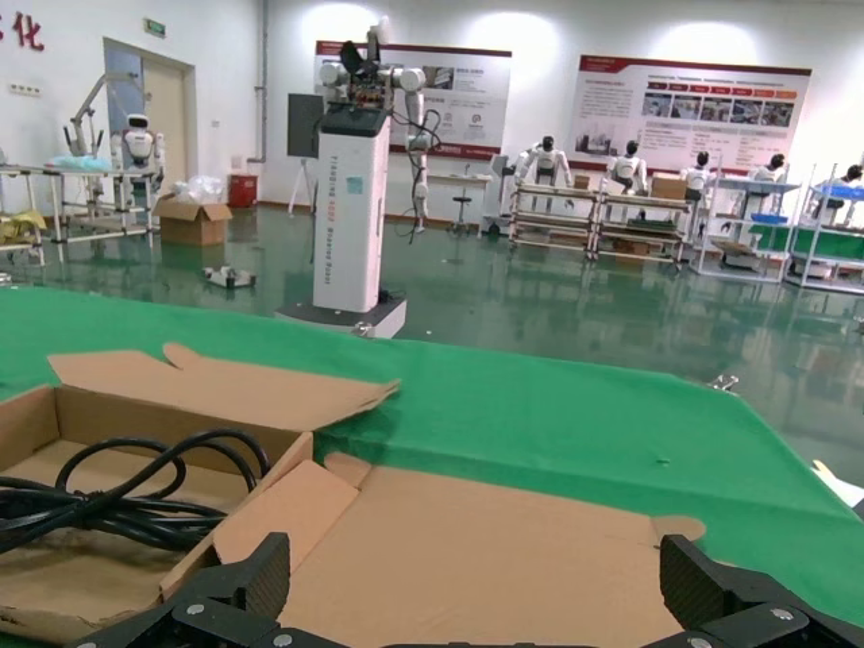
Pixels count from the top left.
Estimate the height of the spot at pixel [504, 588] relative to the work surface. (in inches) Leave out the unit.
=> 0.7
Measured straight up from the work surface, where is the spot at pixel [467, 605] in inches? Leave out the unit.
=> 1.0
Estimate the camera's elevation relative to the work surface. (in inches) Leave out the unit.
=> 10.7
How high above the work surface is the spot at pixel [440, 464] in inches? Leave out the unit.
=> 0.0
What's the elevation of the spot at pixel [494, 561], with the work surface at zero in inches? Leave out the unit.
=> 0.6
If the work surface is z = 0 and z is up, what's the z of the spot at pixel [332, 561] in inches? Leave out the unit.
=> 1.1
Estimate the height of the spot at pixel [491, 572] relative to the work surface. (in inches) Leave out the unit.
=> 0.7
